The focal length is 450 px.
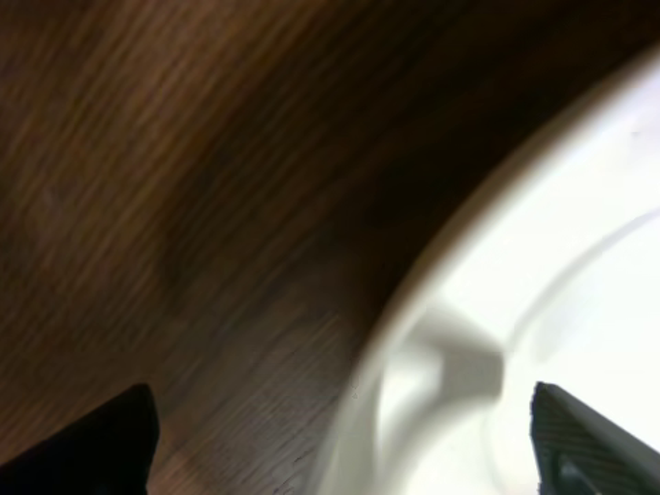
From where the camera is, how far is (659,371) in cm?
10.5

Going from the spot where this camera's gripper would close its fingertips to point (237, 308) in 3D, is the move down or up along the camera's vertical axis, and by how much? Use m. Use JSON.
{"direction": "up", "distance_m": 0.020}

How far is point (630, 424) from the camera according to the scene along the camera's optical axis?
0.364 feet

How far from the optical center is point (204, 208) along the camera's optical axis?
0.315ft

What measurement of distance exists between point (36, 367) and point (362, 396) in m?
0.083

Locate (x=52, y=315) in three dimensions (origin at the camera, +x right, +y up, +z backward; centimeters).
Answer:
(-6.7, -1.6, -10.8)

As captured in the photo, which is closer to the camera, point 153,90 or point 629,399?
point 153,90

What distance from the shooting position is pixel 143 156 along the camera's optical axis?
0.304ft

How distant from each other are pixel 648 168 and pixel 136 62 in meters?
0.103

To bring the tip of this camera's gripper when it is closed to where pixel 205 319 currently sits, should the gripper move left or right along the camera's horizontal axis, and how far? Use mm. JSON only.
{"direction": "left", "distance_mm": 30}

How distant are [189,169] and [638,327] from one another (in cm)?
10.6

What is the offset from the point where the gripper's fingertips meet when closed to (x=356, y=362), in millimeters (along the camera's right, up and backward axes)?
(6, 7, -13)

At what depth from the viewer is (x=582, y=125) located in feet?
0.280

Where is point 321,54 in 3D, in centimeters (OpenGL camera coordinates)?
(-0.2, 3.6, -8.4)

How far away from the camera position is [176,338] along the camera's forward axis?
108mm

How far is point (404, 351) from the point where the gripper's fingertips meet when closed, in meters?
0.022

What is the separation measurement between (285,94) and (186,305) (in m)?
0.053

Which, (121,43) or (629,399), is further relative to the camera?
(629,399)

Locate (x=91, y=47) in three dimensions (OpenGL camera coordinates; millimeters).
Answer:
(-46, 39, -86)

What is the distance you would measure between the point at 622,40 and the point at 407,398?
8.8cm

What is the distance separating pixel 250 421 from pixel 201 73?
0.276ft

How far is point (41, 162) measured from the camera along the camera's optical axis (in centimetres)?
9.4

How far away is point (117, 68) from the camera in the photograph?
87 millimetres

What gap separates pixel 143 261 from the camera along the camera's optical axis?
101mm
